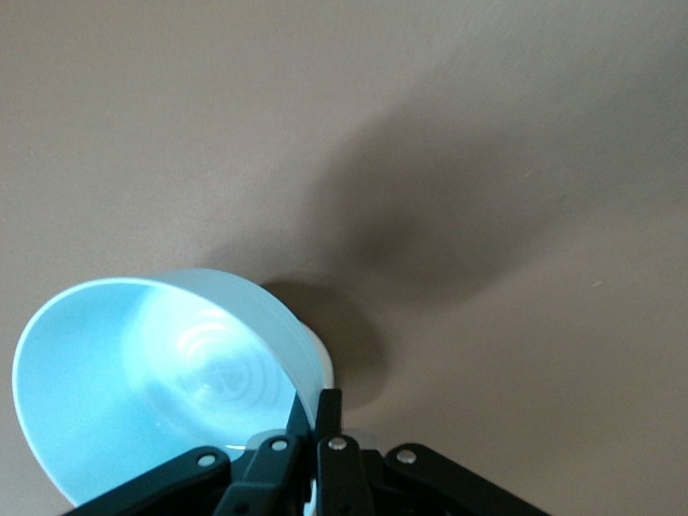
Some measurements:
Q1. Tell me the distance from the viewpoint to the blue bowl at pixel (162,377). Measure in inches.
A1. 7.3 inches

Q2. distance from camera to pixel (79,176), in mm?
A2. 274 millimetres

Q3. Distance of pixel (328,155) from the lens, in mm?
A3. 243 millimetres

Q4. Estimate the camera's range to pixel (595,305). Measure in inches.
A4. 9.4 inches

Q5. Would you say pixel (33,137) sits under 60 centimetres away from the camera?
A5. Yes

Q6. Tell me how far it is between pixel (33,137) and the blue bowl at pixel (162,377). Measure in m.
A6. 0.201 metres

